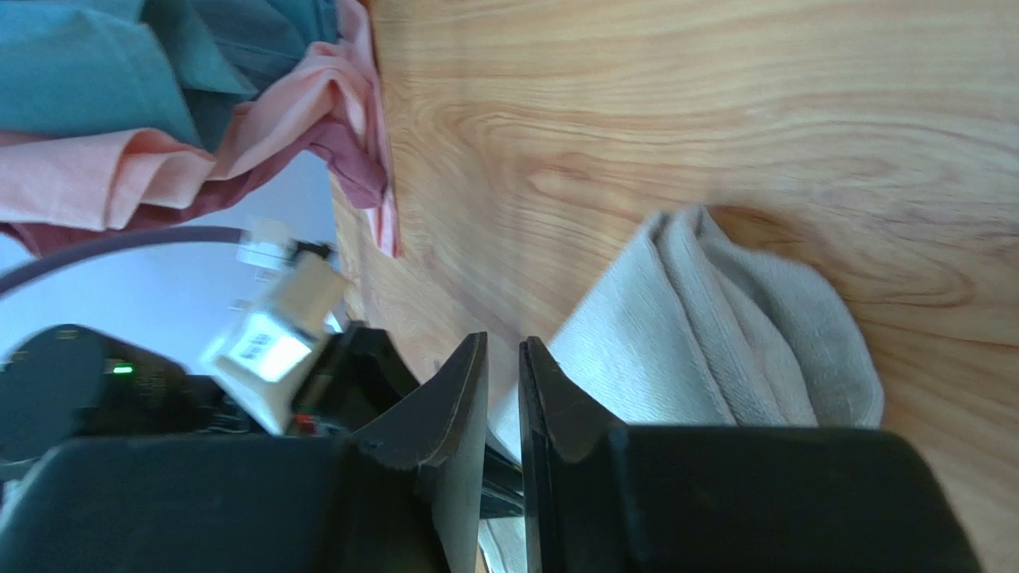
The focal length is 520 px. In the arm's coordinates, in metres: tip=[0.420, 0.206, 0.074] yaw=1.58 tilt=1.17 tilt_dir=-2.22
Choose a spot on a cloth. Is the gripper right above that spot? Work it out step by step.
Cloth: pixel (709, 339)
Where the gripper would land: (605, 321)
Error right in the image ~ 0.037 m
Error up in the image ~ 0.006 m (measured in the arm's xy plane; from this camera angle, the point appears below the landing spot)
Image right, in the arm's axes = (cos(yaw), sin(yaw)) = (cos(1.58), sin(1.58)) = (-0.009, 1.000)
Image up, in the arm's axes = (-sin(yaw), cos(yaw)) = (-1.000, -0.009)
Move = error right * image right + error up * image up = 0.037 * (-0.009, 1.000) + 0.006 * (-1.000, -0.009) = (-0.006, 0.037) m
Target = tip + move = (0.420, 0.206) + (-0.006, 0.037) = (0.414, 0.243) m
Distance to move = sqrt((-0.006)**2 + 0.037**2) = 0.037 m
Lined up (within 0.02 m)? 0.037 >= 0.02, so no
